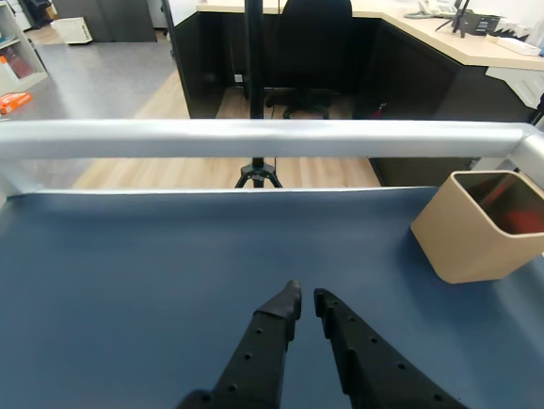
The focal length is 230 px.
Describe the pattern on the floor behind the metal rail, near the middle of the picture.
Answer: Light wood-grain planks
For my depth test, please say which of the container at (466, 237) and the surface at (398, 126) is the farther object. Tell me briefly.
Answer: The surface at (398, 126), by depth.
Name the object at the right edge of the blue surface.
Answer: A tan, open-topped container
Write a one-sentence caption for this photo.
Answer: A robot gripper hovers over a blue work surface with a tan container on it, in front of an office desk.
